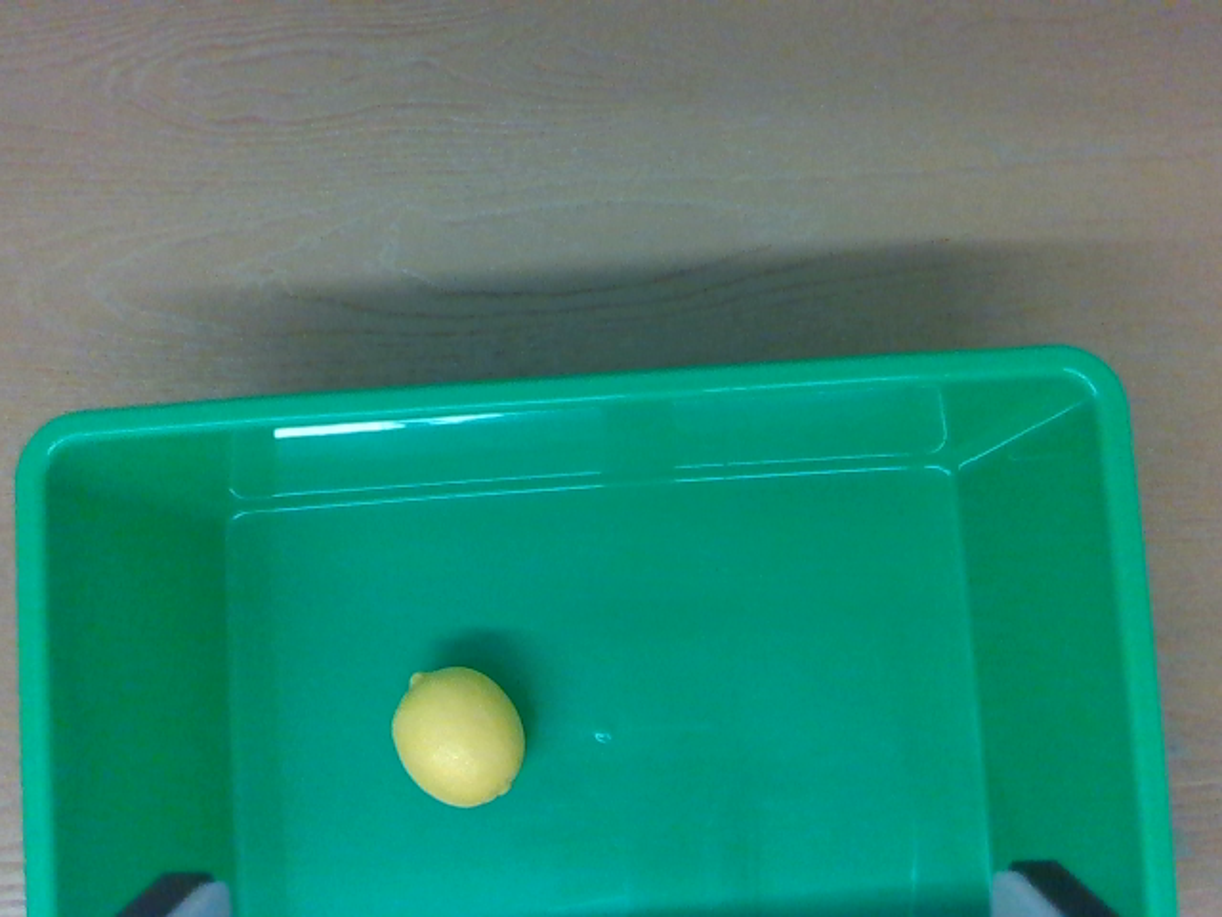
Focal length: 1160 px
Please work out how wide the lemon is. (in millimetres) Digits only.
59
what is distance of the wooden worktop to the camera
(in millimetres) Digits only.
562
Order the green bin and the lemon by distance to the camera: which is closest?
green bin
